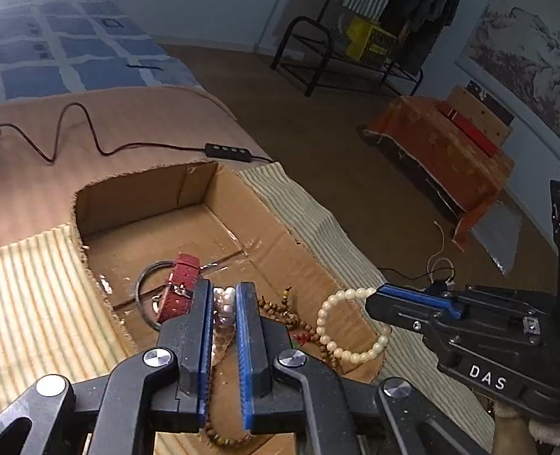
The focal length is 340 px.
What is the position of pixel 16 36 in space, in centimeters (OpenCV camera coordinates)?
(-56.7, -42.5, 50.0)

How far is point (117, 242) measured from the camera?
29.2 centimetres

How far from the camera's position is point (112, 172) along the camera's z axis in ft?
1.184

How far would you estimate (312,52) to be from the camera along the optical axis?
7.324 ft

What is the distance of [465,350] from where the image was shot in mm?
138

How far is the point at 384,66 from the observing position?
7.125 ft

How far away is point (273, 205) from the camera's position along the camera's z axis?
0.435 m

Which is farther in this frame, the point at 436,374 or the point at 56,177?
the point at 436,374

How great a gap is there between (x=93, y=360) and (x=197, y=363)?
0.199m

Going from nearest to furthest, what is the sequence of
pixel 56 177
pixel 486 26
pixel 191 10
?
pixel 56 177 < pixel 191 10 < pixel 486 26

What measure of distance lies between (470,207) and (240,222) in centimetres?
140.5

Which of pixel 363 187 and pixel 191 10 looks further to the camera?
pixel 191 10

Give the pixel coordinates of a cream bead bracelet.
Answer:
(352,326)

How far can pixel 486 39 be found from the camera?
7.530 feet

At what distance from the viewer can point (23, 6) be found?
61.4cm

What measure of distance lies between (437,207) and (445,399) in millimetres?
1360

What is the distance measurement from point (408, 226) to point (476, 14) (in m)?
2.462

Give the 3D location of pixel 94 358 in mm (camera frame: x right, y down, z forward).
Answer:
(-137, 103, 220)
